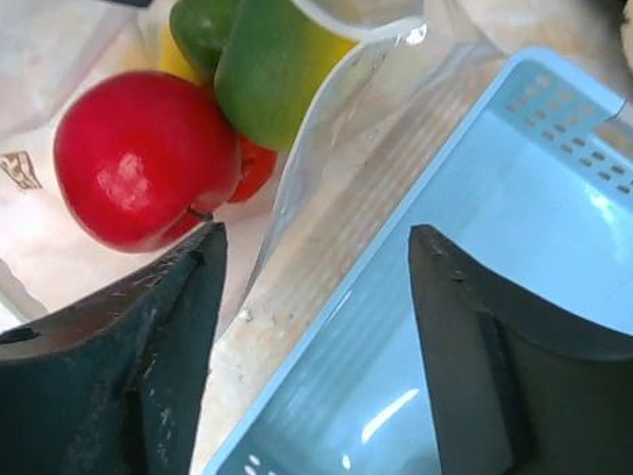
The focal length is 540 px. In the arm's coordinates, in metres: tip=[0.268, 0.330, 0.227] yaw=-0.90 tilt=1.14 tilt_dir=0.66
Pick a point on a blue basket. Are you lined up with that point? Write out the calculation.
Blue basket: pixel (527, 187)
Going straight down, the gripper lands at: (311, 274)
Offset right in the picture ≈ 0.146 m
Offset up in the picture ≈ 0.059 m
Picture right, in the arm's axes = (cos(yaw), sin(yaw)) = (cos(-0.90), sin(-0.90)) = (0.622, -0.783)
Picture up, in the arm's axes = (-sin(yaw), cos(yaw)) = (0.783, 0.622)
Move = offset right * picture right + offset up * picture up = 0.146 * (0.622, -0.783) + 0.059 * (0.783, 0.622) = (0.137, -0.078) m
Goal = tip + move = (0.268, 0.330) + (0.137, -0.078) = (0.405, 0.252) m
Distance to move = sqrt(0.137^2 + (-0.078)^2) = 0.158 m
Lined up (within 0.02 m)? 0.158 >= 0.02, so no
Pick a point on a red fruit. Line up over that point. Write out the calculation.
Red fruit: pixel (146, 146)
Going straight down, the gripper lands at: (311, 274)
Offset right in the picture ≈ -0.066 m
Offset up in the picture ≈ 0.038 m
Picture right, in the arm's axes = (cos(yaw), sin(yaw)) = (cos(-0.90), sin(-0.90)) = (0.622, -0.783)
Picture up, in the arm's axes = (-sin(yaw), cos(yaw)) = (0.783, 0.622)
Move = offset right * picture right + offset up * picture up = -0.066 * (0.622, -0.783) + 0.038 * (0.783, 0.622) = (-0.011, 0.075) m
Goal = tip + move = (0.268, 0.330) + (-0.011, 0.075) = (0.257, 0.405) m
Distance to move = sqrt((-0.011)^2 + 0.075^2) = 0.076 m
Already lined up (within 0.02 m)? 0.076 >= 0.02, so no
